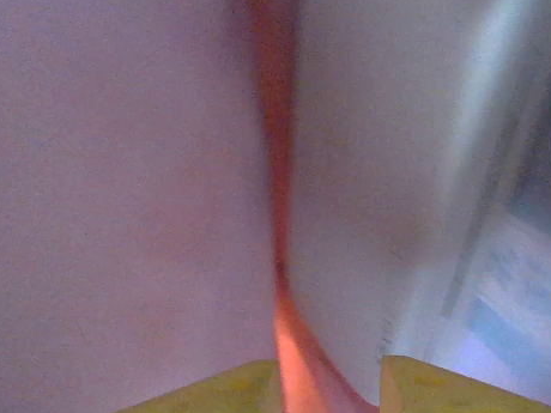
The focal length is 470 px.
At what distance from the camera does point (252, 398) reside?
74mm

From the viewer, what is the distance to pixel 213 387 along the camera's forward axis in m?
0.08

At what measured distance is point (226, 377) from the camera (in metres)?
0.08

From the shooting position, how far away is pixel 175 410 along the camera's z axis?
7.3 centimetres

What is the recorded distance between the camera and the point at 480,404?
0.224ft

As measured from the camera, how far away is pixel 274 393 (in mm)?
84
